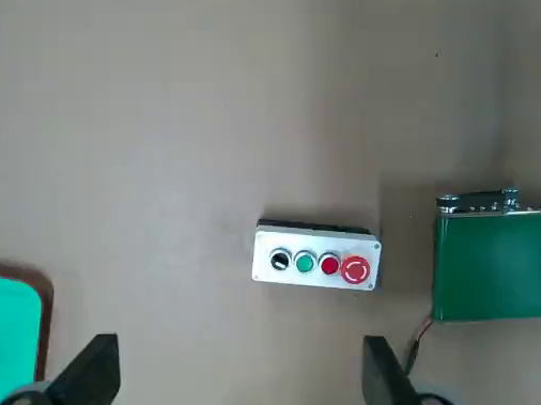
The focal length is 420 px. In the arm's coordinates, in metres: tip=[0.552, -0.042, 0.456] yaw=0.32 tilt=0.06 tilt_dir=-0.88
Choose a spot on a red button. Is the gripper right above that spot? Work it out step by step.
Red button: at (355, 270)
Going straight down, the gripper lands at: (258, 184)
Error right in the image ~ 0.129 m
Error up in the image ~ -0.105 m
Image right, in the arm's axes = (cos(yaw), sin(yaw)) = (cos(0.32), sin(0.32)) = (0.949, 0.315)
Image up, in the arm's axes = (-sin(yaw), cos(yaw)) = (-0.315, 0.949)
Move = error right * image right + error up * image up = 0.129 * (0.949, 0.315) + (-0.105) * (-0.315, 0.949) = (0.155, -0.059) m
Target = tip + move = (0.552, -0.042) + (0.155, -0.059) = (0.707, -0.101) m
Distance to move = sqrt(0.155**2 + (-0.059)**2) = 0.166 m
Lined up (within 0.02 m)? 0.166 >= 0.02, so no
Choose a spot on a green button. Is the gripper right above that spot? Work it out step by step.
Green button: at (305, 263)
Going straight down, the gripper lands at: (258, 184)
Error right in the image ~ 0.063 m
Error up in the image ~ -0.097 m
Image right, in the arm's axes = (cos(yaw), sin(yaw)) = (cos(0.32), sin(0.32)) = (0.949, 0.315)
Image up, in the arm's axes = (-sin(yaw), cos(yaw)) = (-0.315, 0.949)
Move = error right * image right + error up * image up = 0.063 * (0.949, 0.315) + (-0.097) * (-0.315, 0.949) = (0.090, -0.072) m
Target = tip + move = (0.552, -0.042) + (0.090, -0.072) = (0.642, -0.114) m
Distance to move = sqrt(0.090**2 + (-0.072)**2) = 0.115 m
Lined up (within 0.02 m)? 0.115 >= 0.02, so no
